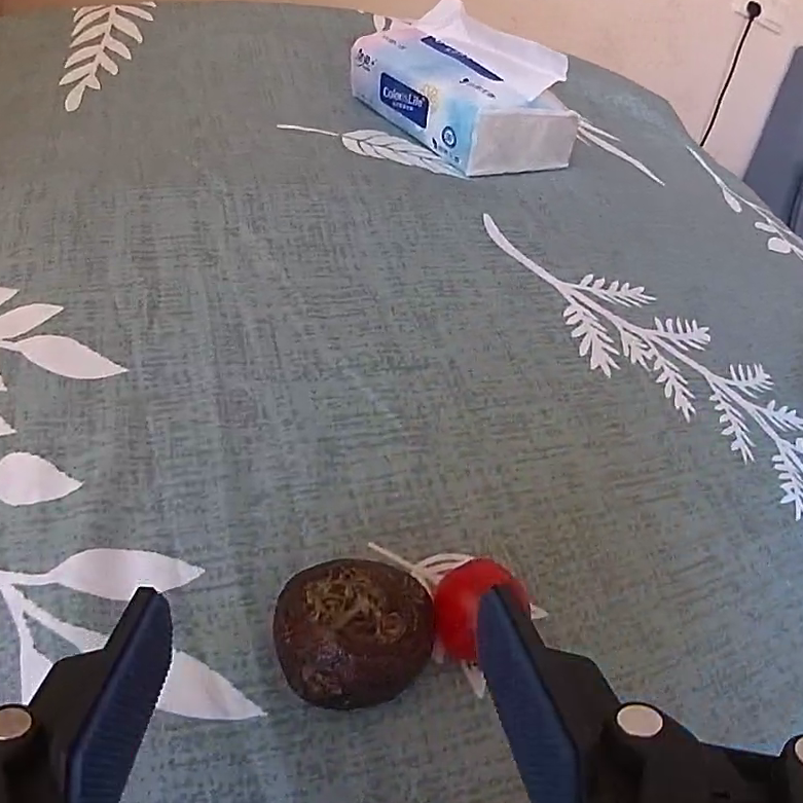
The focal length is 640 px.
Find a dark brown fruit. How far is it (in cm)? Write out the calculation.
Position in the image: (350, 621)
Opposite edges: (274, 634), (433, 634)
Apparent size = 433 - 274 = 159 px
Real size ≈ 3.8 cm
Depth = focal length × real size / apparent size = 640 × 3.8 / 159 = 15.3 cm
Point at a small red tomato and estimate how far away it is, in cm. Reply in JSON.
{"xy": [464, 584], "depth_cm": 15.1}
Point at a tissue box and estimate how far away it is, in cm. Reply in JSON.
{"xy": [435, 93], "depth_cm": 31.0}
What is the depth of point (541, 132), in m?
0.320
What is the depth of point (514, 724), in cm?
9.0
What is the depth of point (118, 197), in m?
0.266
